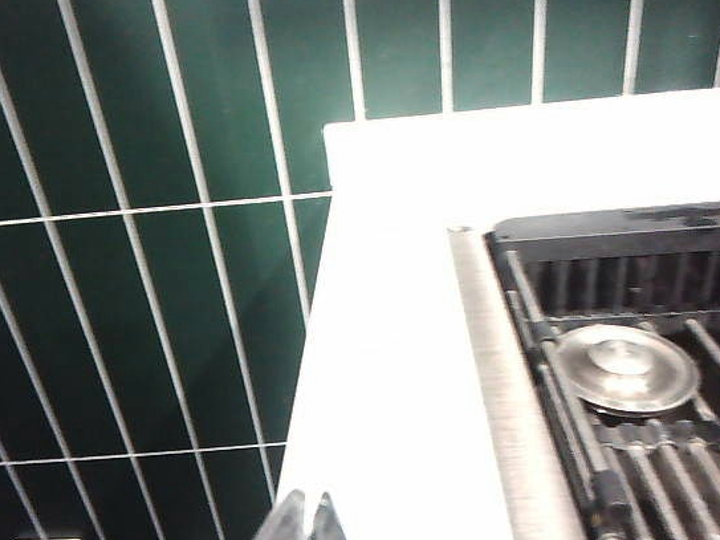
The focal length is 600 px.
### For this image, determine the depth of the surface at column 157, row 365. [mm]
662 millimetres

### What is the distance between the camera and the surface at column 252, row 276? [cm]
60.8 centimetres

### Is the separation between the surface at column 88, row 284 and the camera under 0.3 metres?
no

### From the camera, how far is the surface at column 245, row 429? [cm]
70.1 centimetres

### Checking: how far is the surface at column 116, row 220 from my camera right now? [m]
0.585 metres

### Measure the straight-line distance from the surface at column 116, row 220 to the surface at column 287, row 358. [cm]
22.2 centimetres

